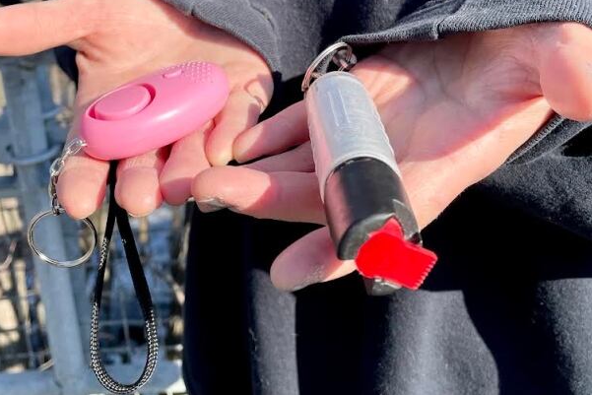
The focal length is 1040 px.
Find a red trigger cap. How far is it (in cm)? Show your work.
Location: (394, 257)
Edge pixels: (361, 246), (429, 270)
Apparent size = sqrt((429 - 361)^2 + (270 - 246)^2) = 72 px
Physical size: about 2.9 cm
Depth = focal length * physical size / apparent size = 1040 * 2.9 / 72 = 41.9 cm
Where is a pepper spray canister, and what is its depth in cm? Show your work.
Location: (363, 184)
Edge pixels: (318, 58), (397, 289)
Apparent size = sqrt((397 - 318)^2 + (289 - 58)^2) = 244 px
Physical size: about 10.0 cm
Depth = focal length * physical size / apparent size = 1040 * 10.0 / 244 = 42.6 cm
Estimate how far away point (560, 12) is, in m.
0.45
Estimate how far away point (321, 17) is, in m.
0.59
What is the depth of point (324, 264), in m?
0.45
